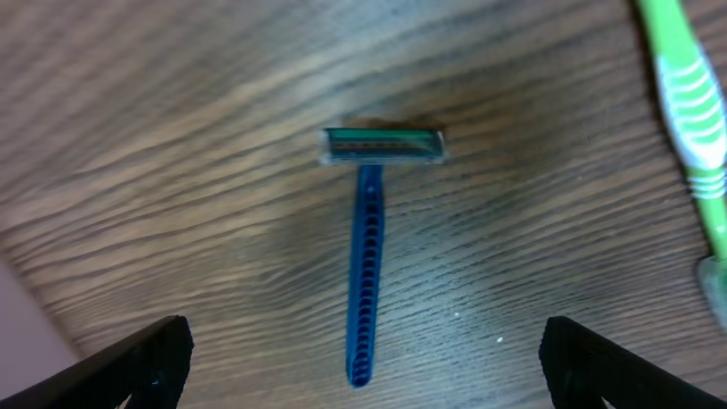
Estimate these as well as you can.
hand move to the green toothbrush (millimetres; count right and down and forward as positive): 96, -56, 39
